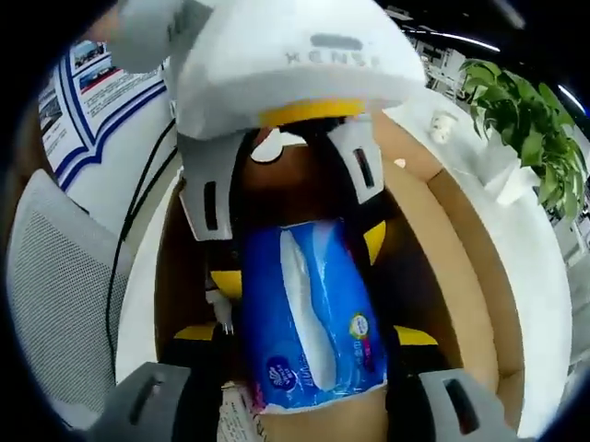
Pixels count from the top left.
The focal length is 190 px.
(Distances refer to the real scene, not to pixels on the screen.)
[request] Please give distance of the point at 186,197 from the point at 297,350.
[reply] 10 cm
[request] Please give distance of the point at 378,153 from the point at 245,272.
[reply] 12 cm
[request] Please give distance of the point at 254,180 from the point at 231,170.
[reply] 8 cm
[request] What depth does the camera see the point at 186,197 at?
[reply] 8 cm
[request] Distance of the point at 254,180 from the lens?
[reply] 16 cm
